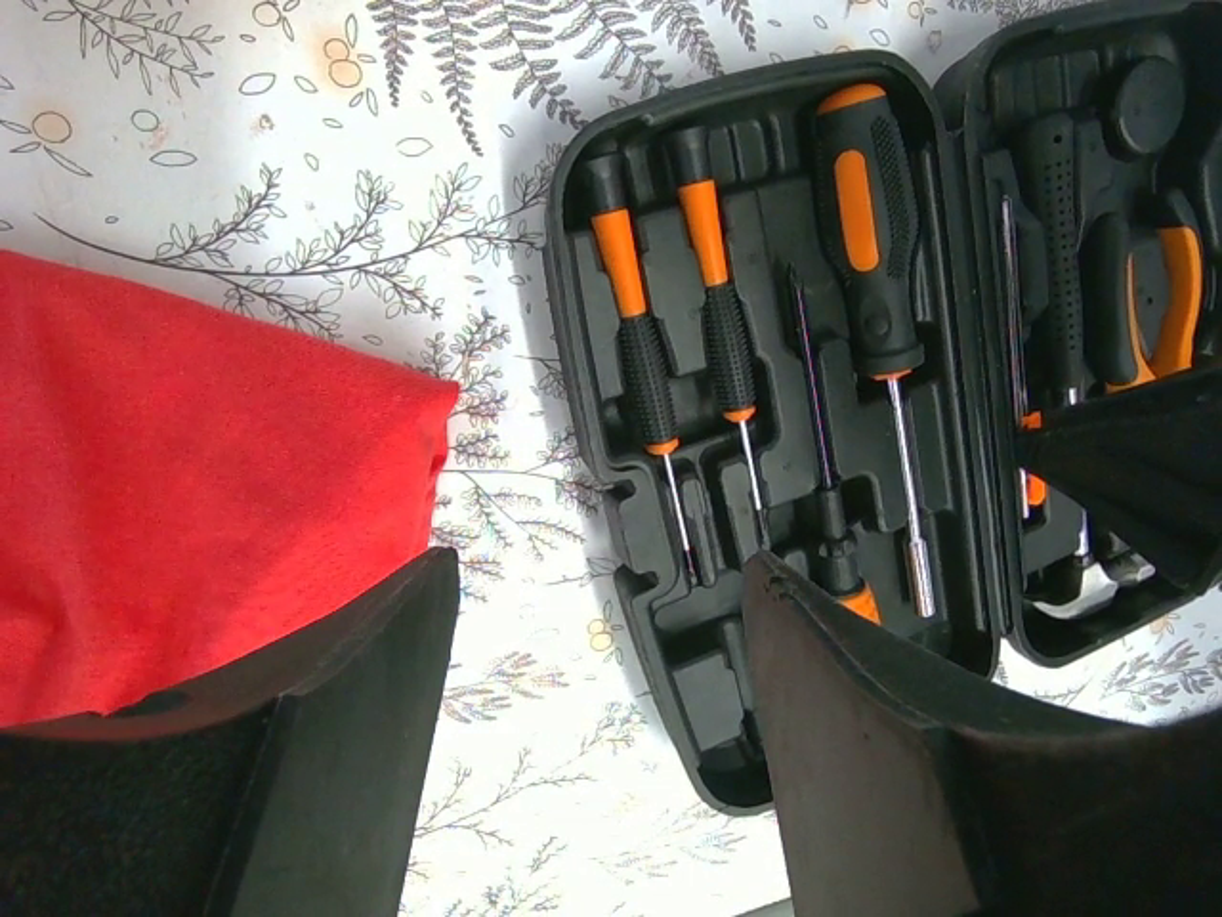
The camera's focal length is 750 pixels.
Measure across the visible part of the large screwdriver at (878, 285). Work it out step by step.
Real span ≈ 19.7 cm
Edge pixels: (850, 87), (925, 615)
Apparent span = √((925 - 850)² + (615 - 87)²) = 533 px
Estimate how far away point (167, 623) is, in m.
0.203
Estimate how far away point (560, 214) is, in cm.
21.4
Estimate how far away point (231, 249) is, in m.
0.215
